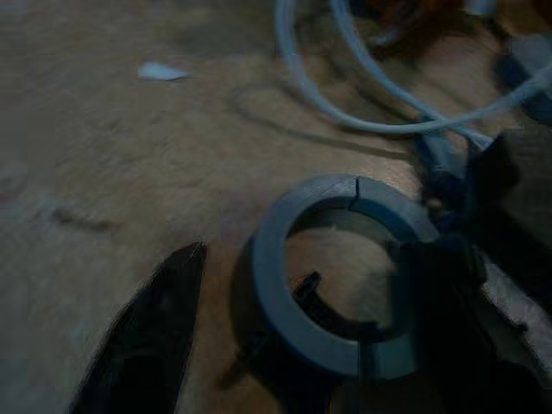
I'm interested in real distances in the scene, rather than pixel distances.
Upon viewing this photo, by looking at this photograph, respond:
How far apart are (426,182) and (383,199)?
0.041m

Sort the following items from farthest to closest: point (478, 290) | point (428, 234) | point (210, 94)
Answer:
point (210, 94) → point (428, 234) → point (478, 290)

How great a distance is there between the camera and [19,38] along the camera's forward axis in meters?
0.151

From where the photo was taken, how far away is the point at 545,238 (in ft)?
0.230

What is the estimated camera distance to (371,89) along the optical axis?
17.1cm

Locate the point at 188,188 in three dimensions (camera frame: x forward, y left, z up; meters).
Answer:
(0.125, 0.031, 0.005)

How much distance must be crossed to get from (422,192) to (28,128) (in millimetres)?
153

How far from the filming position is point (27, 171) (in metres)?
0.119

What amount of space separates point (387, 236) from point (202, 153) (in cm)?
7.5

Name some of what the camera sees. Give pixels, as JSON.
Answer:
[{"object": "ring", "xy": [341, 267]}]

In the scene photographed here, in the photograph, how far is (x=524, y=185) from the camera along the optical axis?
0.075 metres

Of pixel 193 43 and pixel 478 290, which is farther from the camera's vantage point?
pixel 193 43

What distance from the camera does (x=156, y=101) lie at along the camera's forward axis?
146 mm

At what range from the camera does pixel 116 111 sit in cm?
13.9

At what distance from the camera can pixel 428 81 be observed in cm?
17.7

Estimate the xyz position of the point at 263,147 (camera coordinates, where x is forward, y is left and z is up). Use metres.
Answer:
(0.141, 0.005, 0.023)

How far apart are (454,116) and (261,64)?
0.305ft
